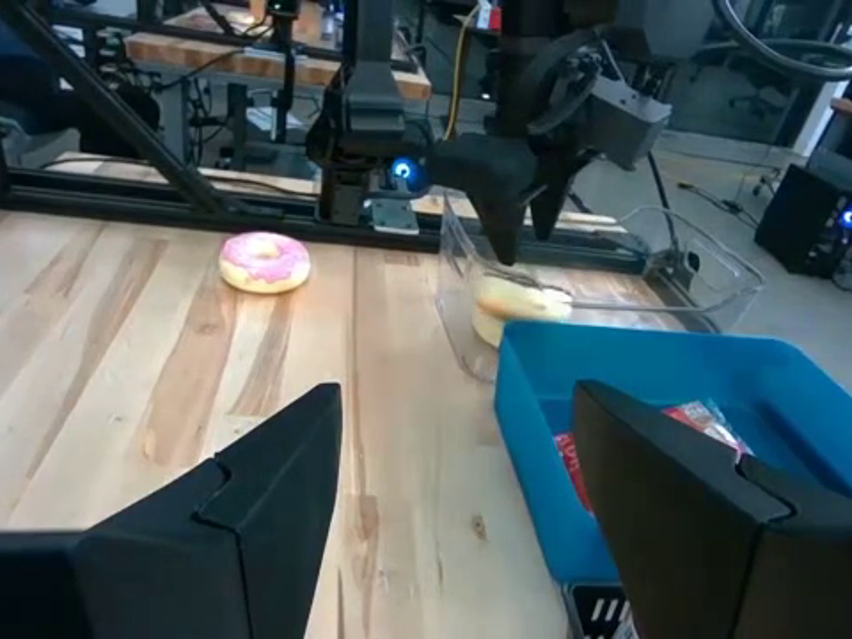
Question: How far into the scene is the pink doughnut at 265,263, counting from the camera?
[A] 12.9 cm [B] 52.7 cm [C] 26.1 cm
Answer: [B]

Question: Tell me the sideways offset of the pink doughnut at 265,263 relative to the end effector.
[A] right 14.9 cm [B] left 14.9 cm
Answer: [B]

